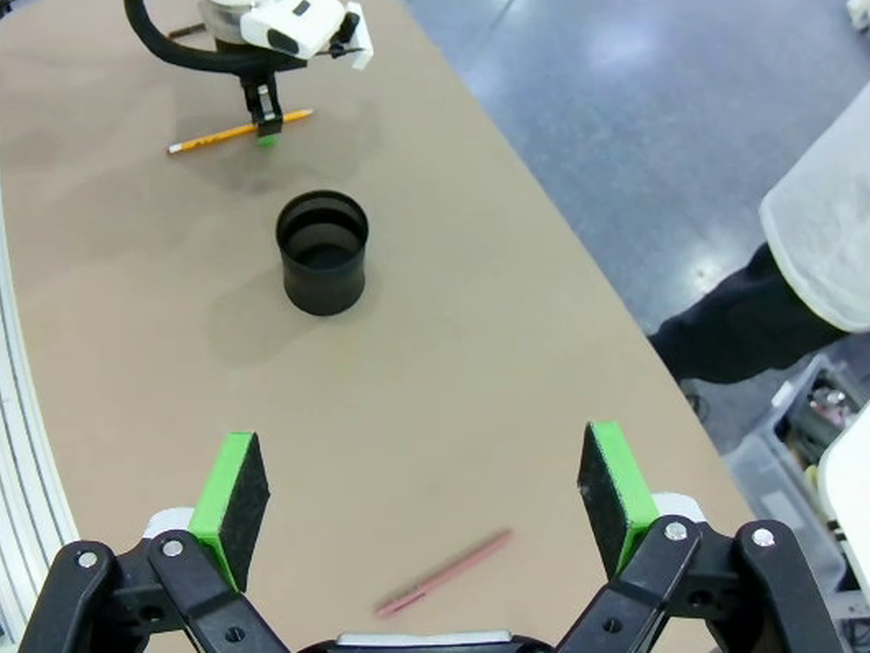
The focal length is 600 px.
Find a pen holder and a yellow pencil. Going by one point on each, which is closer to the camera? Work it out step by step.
Pen holder: pixel (323, 229), depth ≈ 57.1 cm
Yellow pencil: pixel (298, 114), depth ≈ 69.4 cm
Compare the depths: 57.1 < 69.4
Answer: pen holder
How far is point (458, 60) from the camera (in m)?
2.138
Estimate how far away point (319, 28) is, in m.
0.491
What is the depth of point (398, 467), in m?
0.523
